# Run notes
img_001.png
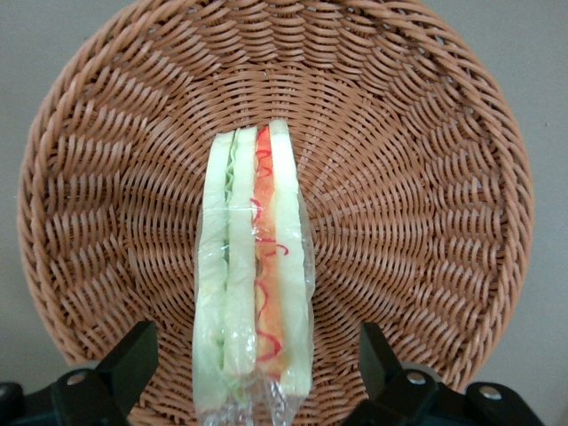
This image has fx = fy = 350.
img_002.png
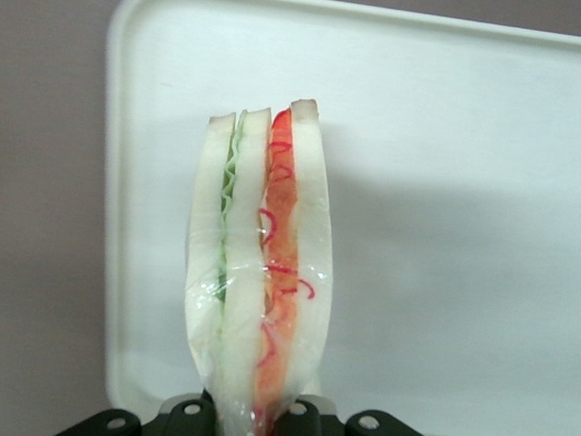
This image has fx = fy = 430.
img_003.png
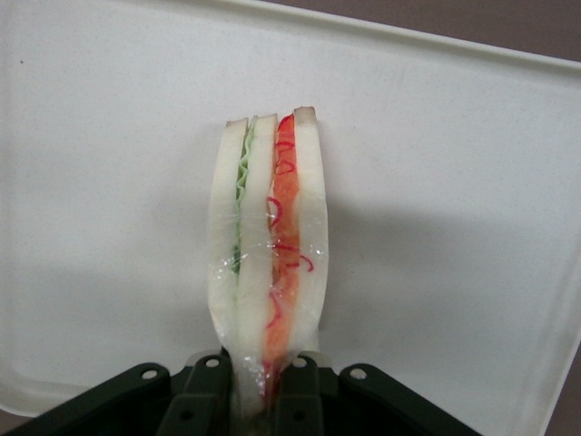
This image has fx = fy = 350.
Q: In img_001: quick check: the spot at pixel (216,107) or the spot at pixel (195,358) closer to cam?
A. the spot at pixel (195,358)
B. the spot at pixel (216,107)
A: A
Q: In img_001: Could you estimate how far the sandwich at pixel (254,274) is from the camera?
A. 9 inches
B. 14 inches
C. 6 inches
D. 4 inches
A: C
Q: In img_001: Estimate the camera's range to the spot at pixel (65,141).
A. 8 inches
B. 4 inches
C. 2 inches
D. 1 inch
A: A
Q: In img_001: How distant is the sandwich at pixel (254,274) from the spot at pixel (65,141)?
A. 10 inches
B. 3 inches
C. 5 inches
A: C
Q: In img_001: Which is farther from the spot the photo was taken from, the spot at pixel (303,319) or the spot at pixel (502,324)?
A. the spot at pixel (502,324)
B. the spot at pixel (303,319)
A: A
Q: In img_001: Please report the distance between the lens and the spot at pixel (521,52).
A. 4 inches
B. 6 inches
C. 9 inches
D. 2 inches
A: C
